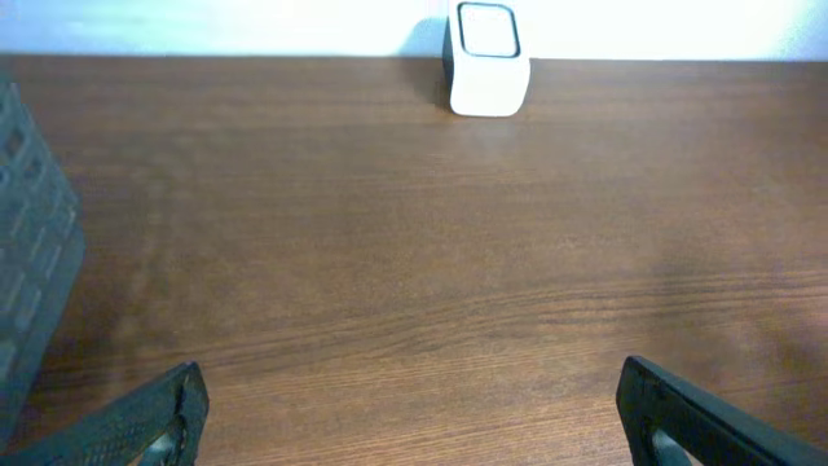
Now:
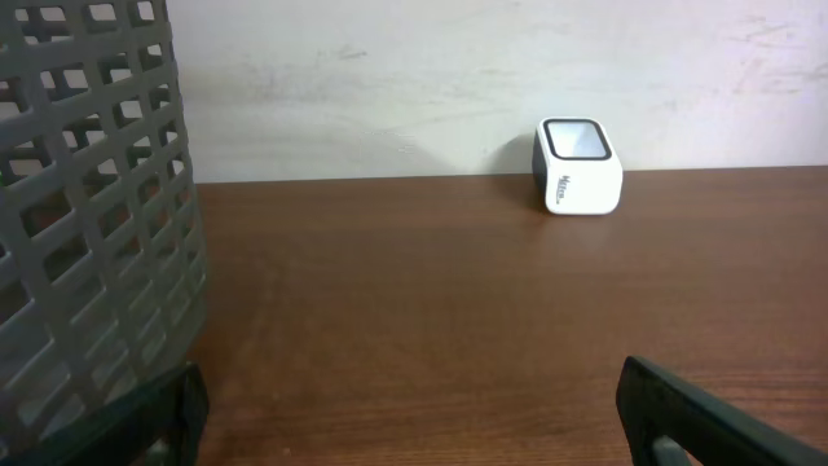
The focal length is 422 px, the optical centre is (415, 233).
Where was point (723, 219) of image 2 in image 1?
[612, 124]
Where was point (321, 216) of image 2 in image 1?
[207, 110]
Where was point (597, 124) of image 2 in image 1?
[511, 12]
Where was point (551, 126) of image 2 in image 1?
[464, 10]
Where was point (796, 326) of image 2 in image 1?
[638, 240]
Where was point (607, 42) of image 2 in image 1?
out of view
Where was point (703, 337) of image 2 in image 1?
[565, 253]
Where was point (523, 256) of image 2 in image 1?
[422, 166]
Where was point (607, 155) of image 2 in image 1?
[516, 53]
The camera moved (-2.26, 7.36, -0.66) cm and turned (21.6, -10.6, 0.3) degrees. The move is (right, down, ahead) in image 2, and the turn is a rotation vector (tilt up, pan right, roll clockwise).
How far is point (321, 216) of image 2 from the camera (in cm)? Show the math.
Match in image 1: (207, 110)
Lens distortion: small
Without the rotation = (207, 110) rotated by (-21.6, 10.6, -0.3) degrees = (302, 276)
Disparity in y = 276 - 216 = 60 px
Pixels from centre = 276 - 233 = 43 px
Depth = (focal length · move down - pixels from centre · move ahead) / disparity = (422 · 7.36 - 43 · (-0.66)) / 60 = (3105.92 - (-28.38)) / 60 = 3134.3 / 60 = 52.2 cm
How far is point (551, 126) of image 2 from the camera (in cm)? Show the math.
Match in image 1: (464, 10)
Lens distortion: small
Without the rotation = (464, 10) rotated by (-21.6, 10.6, -0.3) degrees = (536, 182)
Disparity in y = 182 - 126 = 56 px
Pixels from centre = 182 - 233 = -51 px
Depth = (focal length · move down - pixels from centre · move ahead) / disparity = (422 · 7.36 - (-51) · (-0.66)) / 56 = (3105.92 - 33.66) / 56 = 3072.26 / 56 = 54.9 cm
